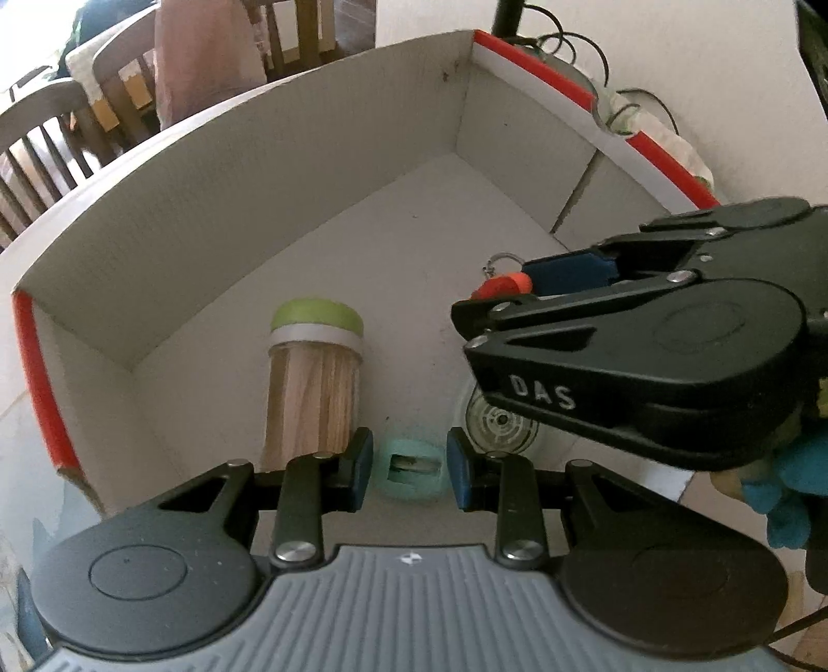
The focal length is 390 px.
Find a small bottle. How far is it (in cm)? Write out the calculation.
Pixel: (314, 334)
Edge pixels: (269, 382), (358, 389)
Size in pixels = √((358 − 269)² + (389 − 382)²) = 89 px
Real size ≈ 4.0 cm
Distance = focal length × real size / size in pixels = 390 × 4.0 / 89 = 17.5 cm
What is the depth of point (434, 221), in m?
0.239
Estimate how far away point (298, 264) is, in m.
0.220
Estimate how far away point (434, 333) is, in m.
0.213
